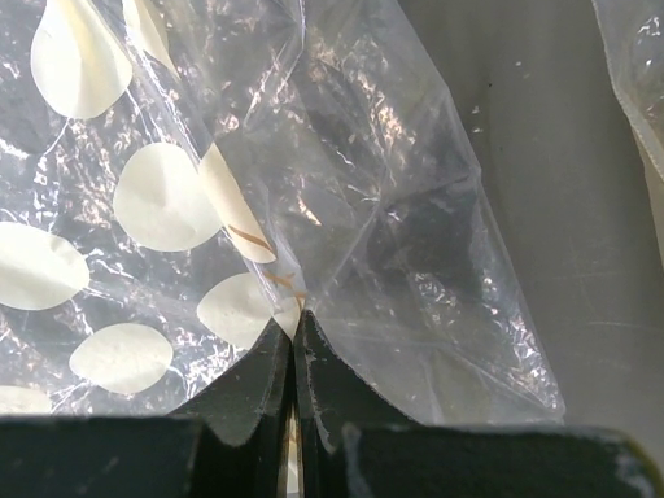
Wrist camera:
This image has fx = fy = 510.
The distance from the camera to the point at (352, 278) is 143 mm.
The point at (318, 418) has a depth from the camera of 74 mm.
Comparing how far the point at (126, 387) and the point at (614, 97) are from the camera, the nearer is the point at (614, 97).
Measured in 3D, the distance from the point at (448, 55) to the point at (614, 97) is 42 mm.
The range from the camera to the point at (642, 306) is 141 mm.
